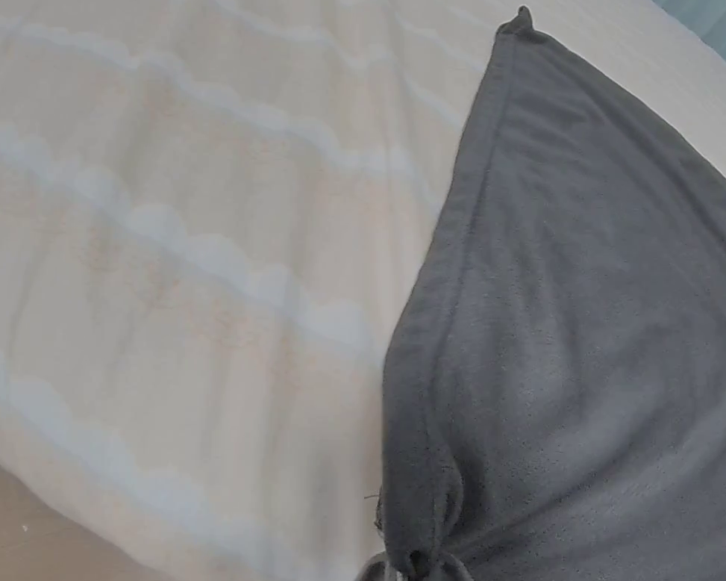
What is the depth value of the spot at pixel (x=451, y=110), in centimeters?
about 21.2 cm
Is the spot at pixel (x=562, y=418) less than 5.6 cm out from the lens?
no
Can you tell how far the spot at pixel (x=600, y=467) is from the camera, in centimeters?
about 11.9 cm
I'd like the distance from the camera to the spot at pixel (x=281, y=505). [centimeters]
about 10.9 cm
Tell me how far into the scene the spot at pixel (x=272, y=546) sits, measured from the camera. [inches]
about 4.1 in
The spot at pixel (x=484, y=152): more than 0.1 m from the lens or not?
yes
